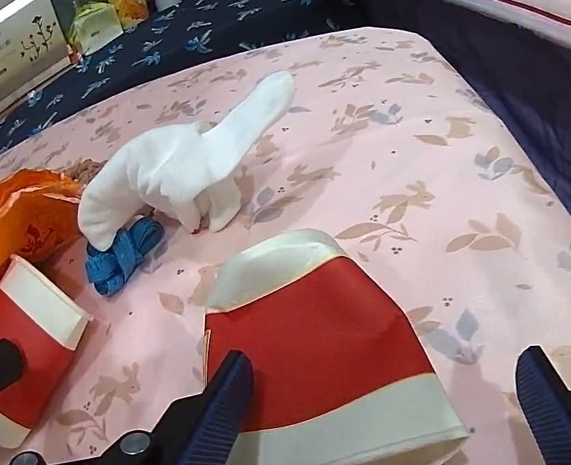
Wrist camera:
| range to point 189,83 | 373mm |
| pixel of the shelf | not in the image |
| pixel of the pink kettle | not in frame |
| point 423,404 z-depth | 99mm |
